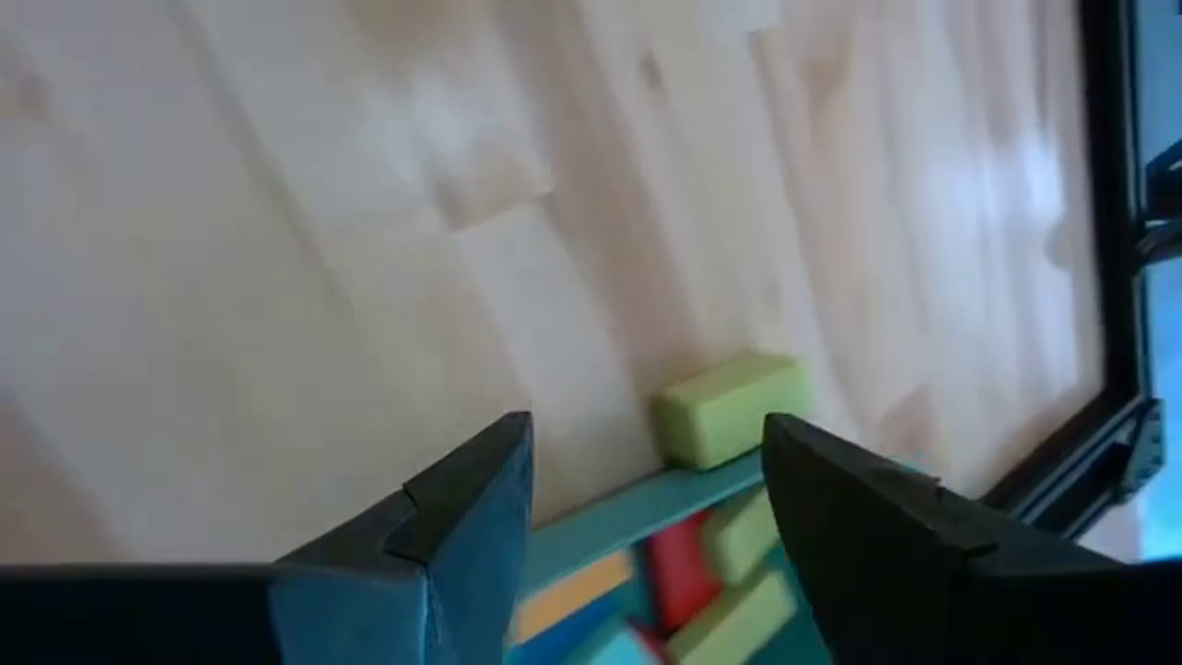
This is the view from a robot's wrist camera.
If a gradient fades the image to black at its top edge, which of the yellow-green block at 711,409 or the pale green block at 748,612 would be dimmed more?

the yellow-green block

Moving your eyes downward from the top of the picture, which do you hit first: the yellow-green block at 711,409 or the pale green block at 748,612?

the yellow-green block

